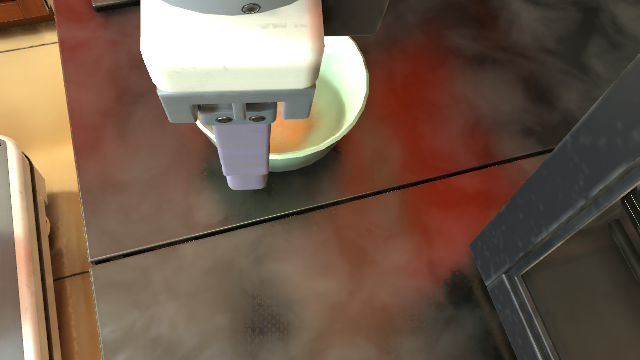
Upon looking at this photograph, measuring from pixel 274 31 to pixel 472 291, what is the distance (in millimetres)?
294

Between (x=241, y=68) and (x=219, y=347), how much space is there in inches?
10.20

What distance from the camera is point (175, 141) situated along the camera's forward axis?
41.0cm

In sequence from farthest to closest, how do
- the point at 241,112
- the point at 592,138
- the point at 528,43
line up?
the point at 528,43
the point at 592,138
the point at 241,112

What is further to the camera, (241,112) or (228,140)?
(228,140)

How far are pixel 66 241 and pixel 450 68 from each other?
966mm

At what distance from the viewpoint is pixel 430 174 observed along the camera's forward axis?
0.41 metres

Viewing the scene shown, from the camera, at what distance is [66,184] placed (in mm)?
1227

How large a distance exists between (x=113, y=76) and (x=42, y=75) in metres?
1.05

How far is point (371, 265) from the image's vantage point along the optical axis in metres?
0.38

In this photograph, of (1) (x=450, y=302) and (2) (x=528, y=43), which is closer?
(1) (x=450, y=302)

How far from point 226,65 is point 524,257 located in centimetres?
23.4

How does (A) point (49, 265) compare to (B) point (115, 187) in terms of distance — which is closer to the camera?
(B) point (115, 187)

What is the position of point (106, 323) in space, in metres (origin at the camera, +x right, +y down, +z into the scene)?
(-0.129, 0.086, 0.351)

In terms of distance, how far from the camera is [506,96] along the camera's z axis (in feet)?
1.47

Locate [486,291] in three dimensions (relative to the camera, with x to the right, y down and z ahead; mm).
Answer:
(108, 72, 378)

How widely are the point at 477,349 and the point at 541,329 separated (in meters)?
0.06

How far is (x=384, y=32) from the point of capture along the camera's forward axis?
468 millimetres

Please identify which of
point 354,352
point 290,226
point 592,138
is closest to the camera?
point 592,138

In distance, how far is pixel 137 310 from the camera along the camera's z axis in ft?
1.17

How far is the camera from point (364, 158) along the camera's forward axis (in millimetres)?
415

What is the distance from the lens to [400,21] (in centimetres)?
47.4

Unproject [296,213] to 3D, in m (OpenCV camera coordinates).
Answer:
(-0.016, 0.023, 0.396)
